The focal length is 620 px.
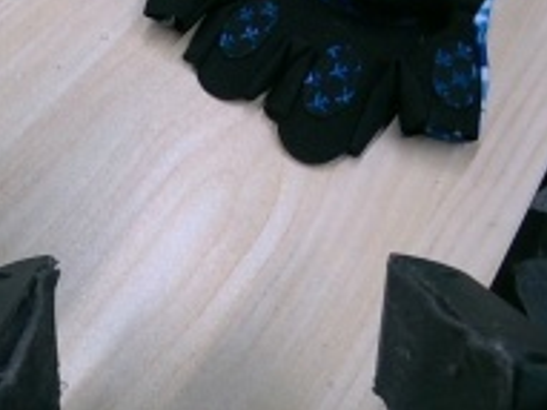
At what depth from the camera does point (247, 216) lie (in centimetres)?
14.5

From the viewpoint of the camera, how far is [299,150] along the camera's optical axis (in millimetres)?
155

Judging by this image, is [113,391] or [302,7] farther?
[302,7]

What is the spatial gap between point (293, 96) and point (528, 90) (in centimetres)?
6.7

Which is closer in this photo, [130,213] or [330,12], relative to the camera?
[130,213]

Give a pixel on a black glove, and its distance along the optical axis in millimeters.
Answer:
(330, 21), 168 millimeters

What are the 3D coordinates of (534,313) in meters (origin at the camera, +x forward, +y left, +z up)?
(0.244, -0.094, -0.041)

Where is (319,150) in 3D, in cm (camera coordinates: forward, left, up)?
(15.6, -1.0, 1.3)

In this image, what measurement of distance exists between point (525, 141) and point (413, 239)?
0.149ft

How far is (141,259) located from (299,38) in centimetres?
7.0

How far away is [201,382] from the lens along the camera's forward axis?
123mm

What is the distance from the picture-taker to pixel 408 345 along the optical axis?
87 mm

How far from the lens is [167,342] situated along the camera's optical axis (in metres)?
0.125

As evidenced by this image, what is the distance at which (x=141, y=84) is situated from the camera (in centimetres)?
15.9

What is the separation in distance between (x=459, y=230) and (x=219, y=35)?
3.01 inches

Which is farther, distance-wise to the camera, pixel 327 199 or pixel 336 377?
pixel 327 199

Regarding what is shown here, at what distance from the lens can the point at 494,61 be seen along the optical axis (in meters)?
0.186

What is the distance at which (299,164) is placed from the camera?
0.155 meters
